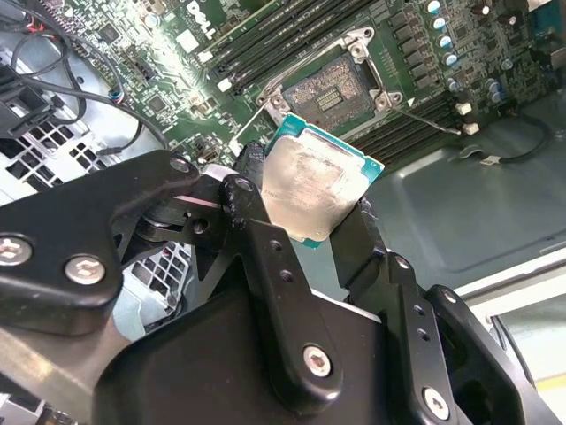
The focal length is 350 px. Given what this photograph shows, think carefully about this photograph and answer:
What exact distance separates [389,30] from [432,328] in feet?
0.77

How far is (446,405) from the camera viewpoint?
68 mm

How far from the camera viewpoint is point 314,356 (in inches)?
2.49

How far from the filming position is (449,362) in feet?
0.33

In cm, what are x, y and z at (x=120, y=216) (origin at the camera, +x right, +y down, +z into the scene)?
(-3.6, 0.1, 7.8)

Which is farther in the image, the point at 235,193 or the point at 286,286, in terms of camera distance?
the point at 235,193

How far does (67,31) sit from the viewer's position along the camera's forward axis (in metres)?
0.26

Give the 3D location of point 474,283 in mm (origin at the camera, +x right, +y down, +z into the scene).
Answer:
(108, 41, 195)

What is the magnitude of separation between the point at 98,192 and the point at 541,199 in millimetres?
252

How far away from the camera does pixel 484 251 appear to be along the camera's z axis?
0.718 ft

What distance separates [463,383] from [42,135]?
322 mm

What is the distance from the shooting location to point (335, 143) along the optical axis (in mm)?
135

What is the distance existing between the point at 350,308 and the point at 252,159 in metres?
0.07

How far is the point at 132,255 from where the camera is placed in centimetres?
9.5

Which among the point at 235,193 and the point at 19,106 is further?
the point at 19,106

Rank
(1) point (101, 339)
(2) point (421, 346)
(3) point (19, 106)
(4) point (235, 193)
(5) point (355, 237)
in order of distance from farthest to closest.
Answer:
1. (3) point (19, 106)
2. (5) point (355, 237)
3. (4) point (235, 193)
4. (2) point (421, 346)
5. (1) point (101, 339)

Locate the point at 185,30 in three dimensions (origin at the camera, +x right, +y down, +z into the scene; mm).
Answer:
(-70, -132, 255)

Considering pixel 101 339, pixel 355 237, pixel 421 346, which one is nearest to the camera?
pixel 101 339

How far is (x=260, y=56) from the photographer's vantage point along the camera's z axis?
263 millimetres

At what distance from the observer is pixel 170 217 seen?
0.332ft

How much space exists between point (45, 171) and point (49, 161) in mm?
11

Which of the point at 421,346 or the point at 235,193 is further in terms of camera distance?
the point at 235,193

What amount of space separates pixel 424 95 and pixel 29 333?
0.30 m
